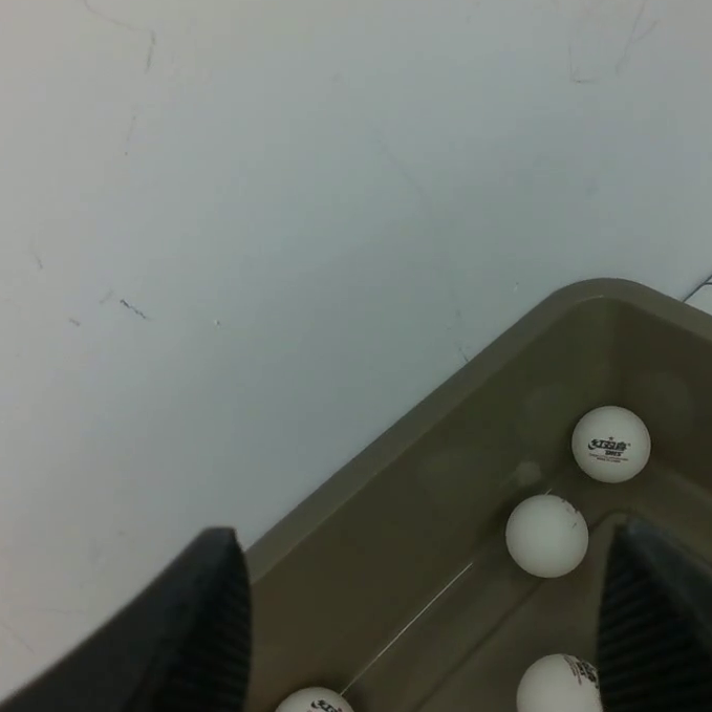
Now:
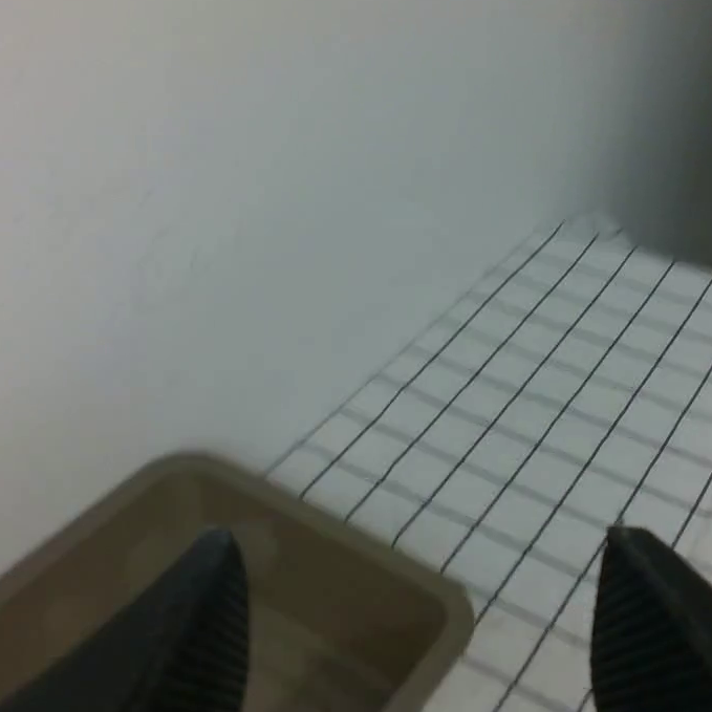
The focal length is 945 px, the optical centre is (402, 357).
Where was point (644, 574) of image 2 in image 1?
on the gripper
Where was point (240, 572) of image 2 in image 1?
on the gripper
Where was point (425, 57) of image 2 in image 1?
out of view
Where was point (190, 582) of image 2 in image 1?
on the gripper
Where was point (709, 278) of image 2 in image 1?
out of view
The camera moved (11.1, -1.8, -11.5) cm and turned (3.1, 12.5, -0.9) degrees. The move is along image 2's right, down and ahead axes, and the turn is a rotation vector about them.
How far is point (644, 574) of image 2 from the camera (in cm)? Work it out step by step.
Same point in image 1: it moves with the camera, so can't triangulate
Depth by eye ≈ 10.0 cm
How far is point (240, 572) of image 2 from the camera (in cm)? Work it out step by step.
Same point in image 1: it moves with the camera, so can't triangulate
Depth by eye ≈ 10.9 cm
